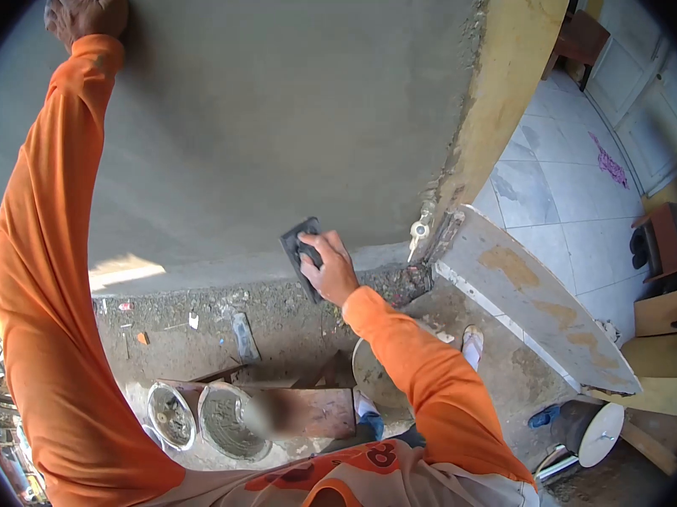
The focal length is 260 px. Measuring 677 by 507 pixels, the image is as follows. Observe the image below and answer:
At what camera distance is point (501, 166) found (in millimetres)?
1164

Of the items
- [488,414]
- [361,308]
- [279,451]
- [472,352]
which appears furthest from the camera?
[279,451]

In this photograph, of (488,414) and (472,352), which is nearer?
(488,414)

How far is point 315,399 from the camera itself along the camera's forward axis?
0.69 m

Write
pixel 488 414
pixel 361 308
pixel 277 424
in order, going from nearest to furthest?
1. pixel 488 414
2. pixel 361 308
3. pixel 277 424

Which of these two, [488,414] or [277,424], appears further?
[277,424]

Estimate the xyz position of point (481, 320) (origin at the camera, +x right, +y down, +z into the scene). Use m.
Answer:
(0.646, 0.298, 1.021)

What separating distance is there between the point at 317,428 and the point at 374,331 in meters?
0.52

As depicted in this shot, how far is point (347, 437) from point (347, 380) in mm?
601

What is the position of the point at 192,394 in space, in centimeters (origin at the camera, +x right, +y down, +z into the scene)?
(-56.6, 54.2, 78.1)

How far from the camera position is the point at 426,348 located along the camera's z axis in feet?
1.10

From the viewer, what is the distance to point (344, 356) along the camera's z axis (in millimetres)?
1227

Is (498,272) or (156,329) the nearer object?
(498,272)

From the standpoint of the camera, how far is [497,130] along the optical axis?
1.169ft

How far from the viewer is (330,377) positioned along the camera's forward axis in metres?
0.99

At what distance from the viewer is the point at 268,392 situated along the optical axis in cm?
72.6

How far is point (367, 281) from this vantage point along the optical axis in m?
1.35

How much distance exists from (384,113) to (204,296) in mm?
1551

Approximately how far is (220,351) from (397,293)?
1099mm

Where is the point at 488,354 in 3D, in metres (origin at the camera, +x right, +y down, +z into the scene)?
(0.697, 0.462, 0.994)

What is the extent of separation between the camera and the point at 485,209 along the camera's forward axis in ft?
3.67

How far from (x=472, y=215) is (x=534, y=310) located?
1.508 ft

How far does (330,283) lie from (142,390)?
211.2 centimetres
